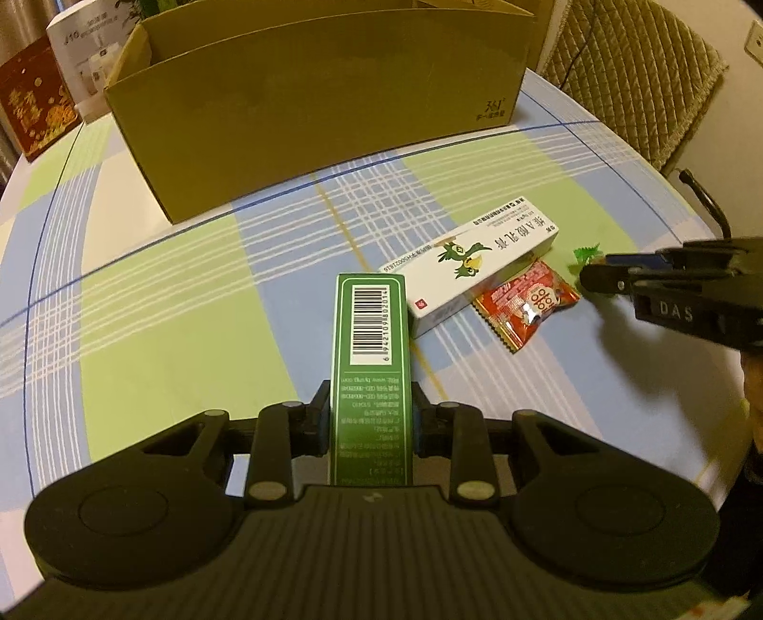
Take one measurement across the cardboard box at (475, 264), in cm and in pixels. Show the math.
True size: about 4.3 cm
Opposite edges: (456, 228), (489, 289)
Size in the image = sqrt((489 - 456)^2 + (289 - 228)^2) = 69 px
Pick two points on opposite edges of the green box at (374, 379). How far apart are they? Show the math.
True size: about 2.9 cm
Opposite edges: (331, 379), (409, 379)
Size in the image = 409 - 331 = 78 px
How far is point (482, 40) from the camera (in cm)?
21.8
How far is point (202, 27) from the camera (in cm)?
26.6
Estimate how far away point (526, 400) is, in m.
0.186
